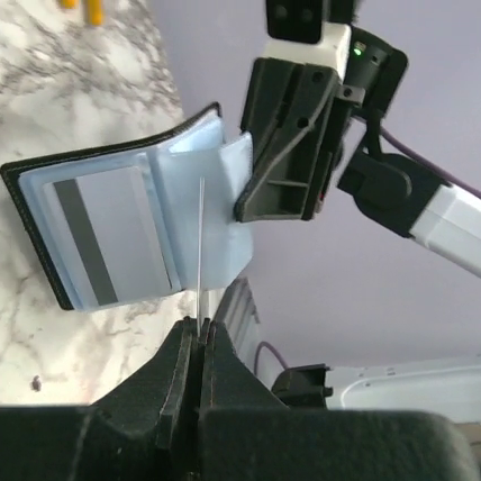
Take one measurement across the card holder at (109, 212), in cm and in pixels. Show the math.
Actual size ≈ 12.9 cm
Edge pixels: (34, 248), (242, 188)
Apparent size = √((242 - 34)² + (248 - 188)²) = 216 px
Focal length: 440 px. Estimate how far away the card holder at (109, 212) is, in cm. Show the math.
Distance from the camera = focal length · actual size / apparent size = 440 · 12.9 / 216 = 26.3 cm
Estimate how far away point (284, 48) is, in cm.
30.4
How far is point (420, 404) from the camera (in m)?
0.42
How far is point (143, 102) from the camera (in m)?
0.50
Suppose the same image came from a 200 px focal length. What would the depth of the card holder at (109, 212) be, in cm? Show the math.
Distance from the camera = focal length · actual size / apparent size = 200 · 12.9 / 216 = 11.9 cm
